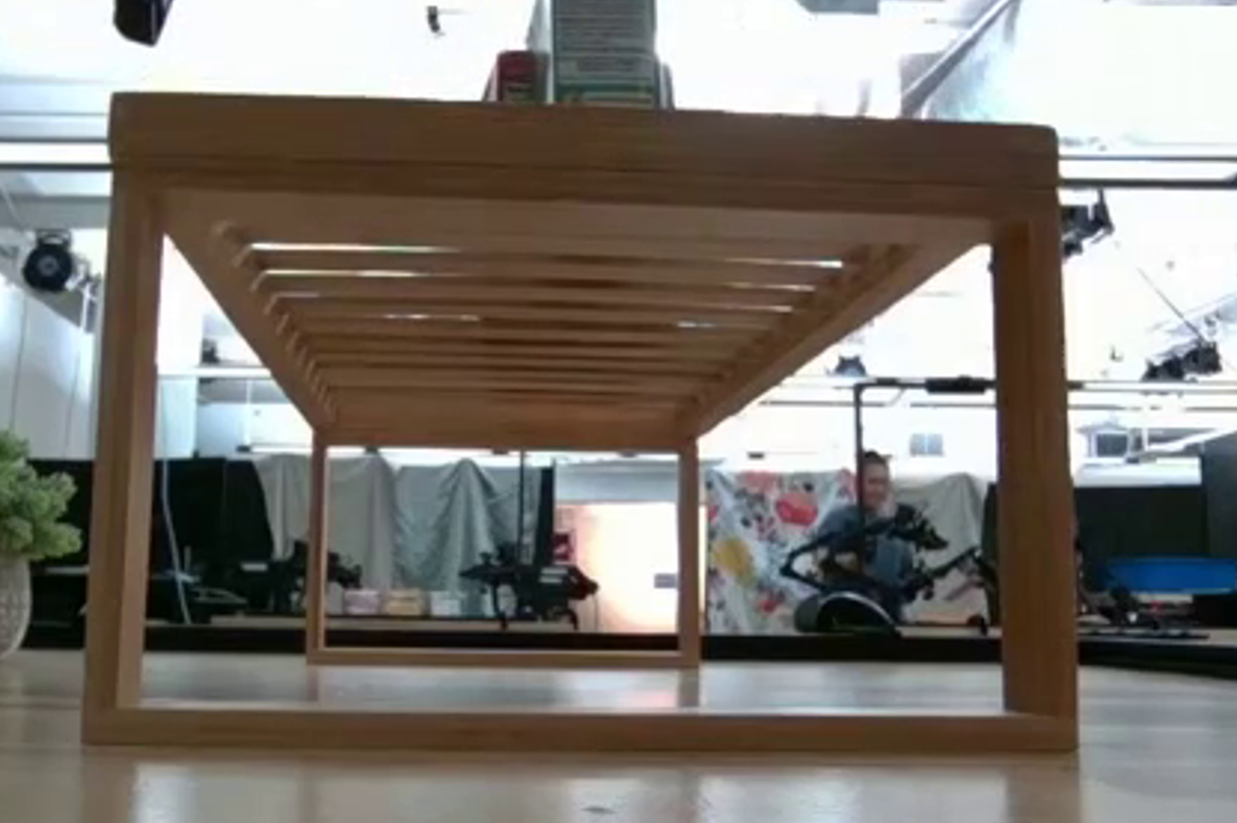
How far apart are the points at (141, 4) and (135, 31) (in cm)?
1.6
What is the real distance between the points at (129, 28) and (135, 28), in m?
0.003
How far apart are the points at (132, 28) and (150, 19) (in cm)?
1.2
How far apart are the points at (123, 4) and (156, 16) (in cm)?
1.4
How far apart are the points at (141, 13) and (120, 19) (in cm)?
1.2
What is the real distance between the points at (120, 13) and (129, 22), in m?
0.005
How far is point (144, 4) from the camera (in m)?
0.436
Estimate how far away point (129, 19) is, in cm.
44.4
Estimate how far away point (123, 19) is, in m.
0.444
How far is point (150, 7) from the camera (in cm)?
43.7
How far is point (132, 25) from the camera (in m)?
0.447
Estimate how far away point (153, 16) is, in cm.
44.1
